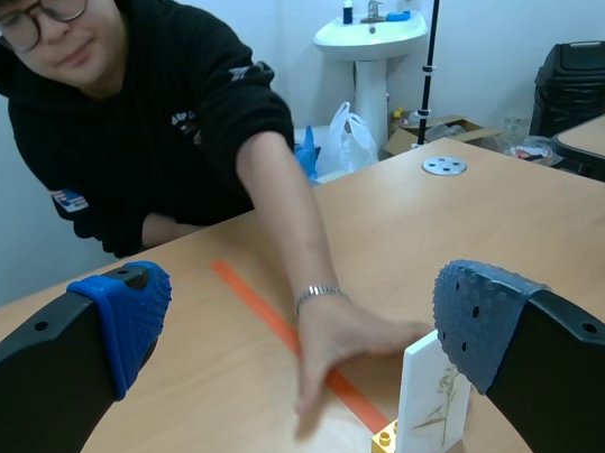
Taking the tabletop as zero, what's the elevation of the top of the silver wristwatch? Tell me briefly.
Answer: Its top is 2.4 in up.
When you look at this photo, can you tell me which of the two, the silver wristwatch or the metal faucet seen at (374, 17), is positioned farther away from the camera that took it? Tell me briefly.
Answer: It would be the metal faucet.
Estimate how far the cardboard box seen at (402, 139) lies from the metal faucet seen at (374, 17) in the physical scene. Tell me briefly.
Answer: approx 28.6 in
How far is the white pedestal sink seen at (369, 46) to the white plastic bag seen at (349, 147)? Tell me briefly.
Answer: Approximately 22.9 in.
